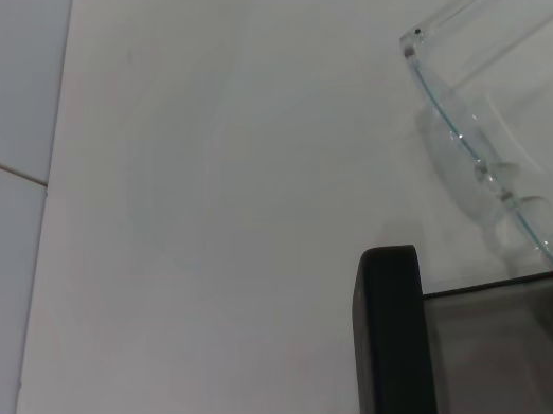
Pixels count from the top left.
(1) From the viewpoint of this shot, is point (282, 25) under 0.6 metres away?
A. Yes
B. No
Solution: A
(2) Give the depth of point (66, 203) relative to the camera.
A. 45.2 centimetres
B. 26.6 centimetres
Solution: A
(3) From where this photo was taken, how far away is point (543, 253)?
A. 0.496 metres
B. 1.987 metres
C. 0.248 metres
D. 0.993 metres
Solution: C
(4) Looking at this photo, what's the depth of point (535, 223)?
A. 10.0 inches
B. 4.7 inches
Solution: A
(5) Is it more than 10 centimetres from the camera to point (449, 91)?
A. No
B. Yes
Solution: B
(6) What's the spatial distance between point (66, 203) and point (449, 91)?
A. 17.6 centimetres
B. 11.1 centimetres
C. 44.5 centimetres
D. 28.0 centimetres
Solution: D
